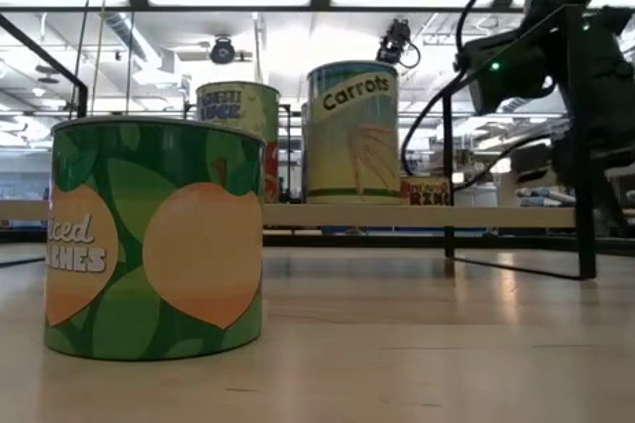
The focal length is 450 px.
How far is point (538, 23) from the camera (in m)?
0.425
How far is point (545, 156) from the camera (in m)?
0.397
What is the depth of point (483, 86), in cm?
43.9
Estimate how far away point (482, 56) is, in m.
0.441
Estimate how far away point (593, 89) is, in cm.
39.8
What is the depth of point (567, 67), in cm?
41.9
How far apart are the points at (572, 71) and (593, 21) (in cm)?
5.2
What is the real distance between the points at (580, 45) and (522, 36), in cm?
5.3
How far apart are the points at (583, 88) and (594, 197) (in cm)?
9.9
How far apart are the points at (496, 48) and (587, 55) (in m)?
0.076
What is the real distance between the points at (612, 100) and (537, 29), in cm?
10.0
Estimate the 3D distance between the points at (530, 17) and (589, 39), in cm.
5.5
